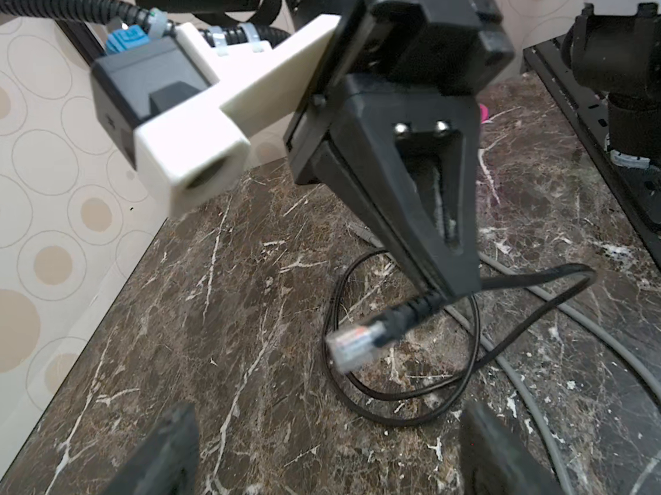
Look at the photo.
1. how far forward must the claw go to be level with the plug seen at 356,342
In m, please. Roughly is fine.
Roughly 0.03 m.
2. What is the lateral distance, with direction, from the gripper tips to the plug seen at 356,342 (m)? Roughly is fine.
Right by 0.01 m.
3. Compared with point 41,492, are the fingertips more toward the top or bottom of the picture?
Top.
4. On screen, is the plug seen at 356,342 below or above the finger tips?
Above.
